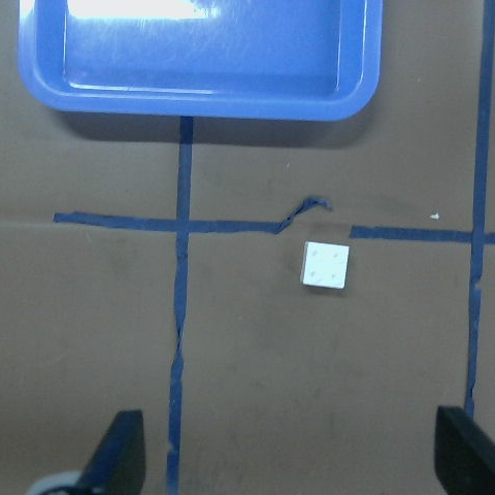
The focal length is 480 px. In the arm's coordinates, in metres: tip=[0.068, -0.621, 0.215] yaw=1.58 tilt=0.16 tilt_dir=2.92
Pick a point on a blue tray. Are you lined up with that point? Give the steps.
Blue tray: pixel (255, 59)
Spot straight below the gripper: (259, 340)
Offset right in the picture ≈ 0.000 m
Offset up in the picture ≈ 0.220 m
Picture right, in the arm's axes = (cos(yaw), sin(yaw)) = (cos(1.58), sin(1.58)) = (-0.009, 1.000)
Picture up, in the arm's axes = (-sin(yaw), cos(yaw)) = (-1.000, -0.009)
Move = offset right · picture right + offset up · picture up = 0.000 · (-0.009, 1.000) + 0.220 · (-1.000, -0.009) = (-0.220, -0.002) m
Target = tip + move = (0.068, -0.621) + (-0.220, -0.002) = (-0.152, -0.623) m
Distance to move = √((-0.220)² + (-0.002)²) = 0.220 m
Lined up (within 0.02 m)? 0.220 ≥ 0.02, so no
